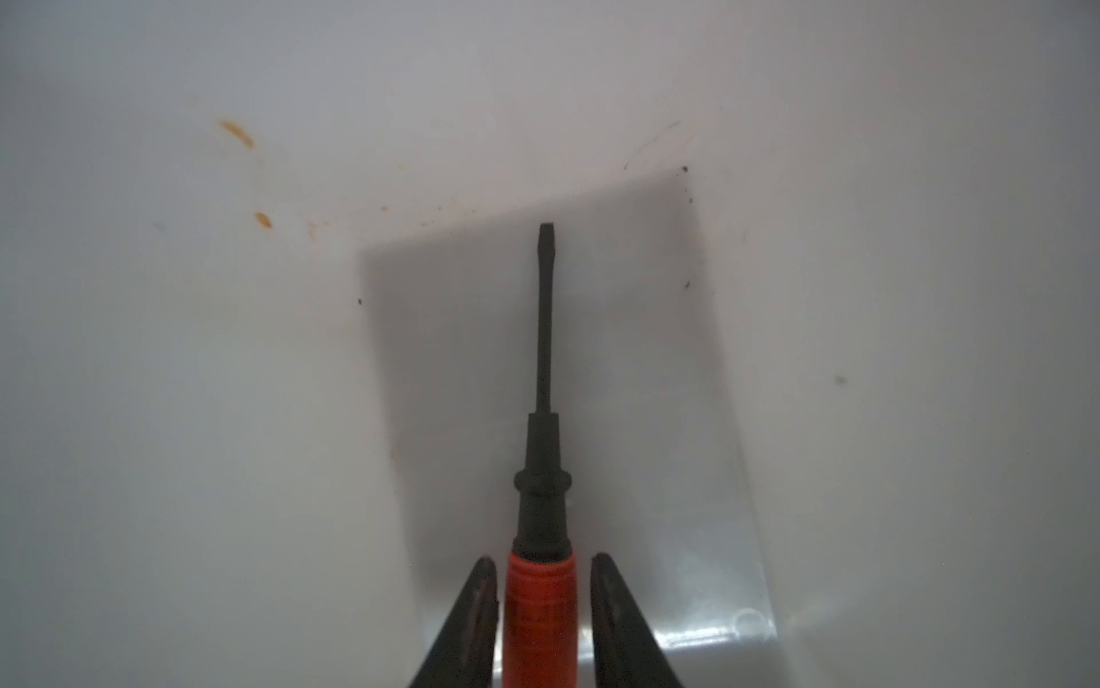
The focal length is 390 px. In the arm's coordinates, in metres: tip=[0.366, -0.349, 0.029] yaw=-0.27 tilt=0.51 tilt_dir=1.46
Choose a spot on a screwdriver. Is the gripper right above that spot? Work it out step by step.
Screwdriver: at (542, 477)
Where the gripper would land: (540, 582)
Gap right in the picture ≈ 0.000 m
Gap up in the picture ≈ 0.023 m
Picture right, in the arm's axes = (cos(yaw), sin(yaw)) = (cos(-0.27), sin(-0.27)) = (0.964, -0.267)
Picture up, in the arm's axes = (-sin(yaw), cos(yaw)) = (0.267, 0.964)
Move = gap right · picture right + gap up · picture up = 0.000 · (0.964, -0.267) + 0.023 · (0.267, 0.964) = (0.006, 0.022) m
New position = tip + move = (0.366, -0.349) + (0.006, 0.022) = (0.372, -0.327) m
Length of the move = √(0.006² + 0.022²) = 0.023 m
Lined up (within 0.02 m)? 0.023 ≥ 0.02, so no
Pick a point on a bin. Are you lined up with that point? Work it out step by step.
Bin: at (238, 369)
Where the gripper would land: (540, 582)
Gap right in the picture ≈ -0.095 m
Gap up in the picture ≈ 0.048 m
Picture right, in the arm's axes = (cos(yaw), sin(yaw)) = (cos(-0.27), sin(-0.27)) = (0.964, -0.267)
Picture up, in the arm's axes = (-sin(yaw), cos(yaw)) = (0.267, 0.964)
Move = gap right · picture right + gap up · picture up = -0.095 · (0.964, -0.267) + 0.048 · (0.267, 0.964) = (-0.079, 0.072) m
New position = tip + move = (0.366, -0.349) + (-0.079, 0.072) = (0.287, -0.277) m
Length of the move = √((-0.079)² + 0.072²) = 0.107 m
Lined up (within 0.02 m)? 0.107 ≥ 0.02, so no
